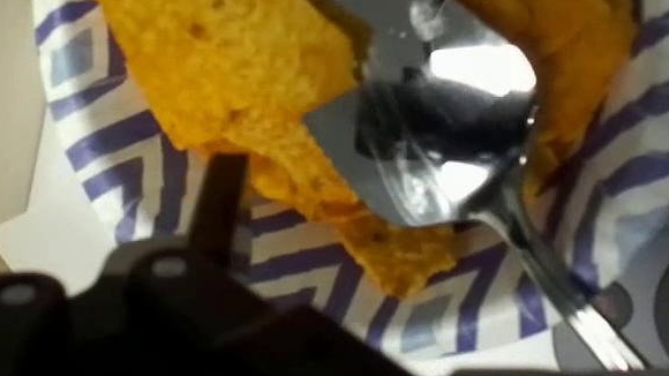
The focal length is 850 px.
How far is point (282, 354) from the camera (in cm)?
9.0
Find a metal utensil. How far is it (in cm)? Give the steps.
Position in the image: (422, 134)
Edge pixels: (386, 220), (517, 47)
Size in pixels = √((517 - 386)² + (220 - 47)²) = 217 px
Actual size ≈ 4.3 cm
Distance from the camera = focal length × actual size / size in pixels = 850 × 4.3 / 217 = 16.8 cm
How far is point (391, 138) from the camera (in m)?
0.168
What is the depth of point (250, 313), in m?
0.100
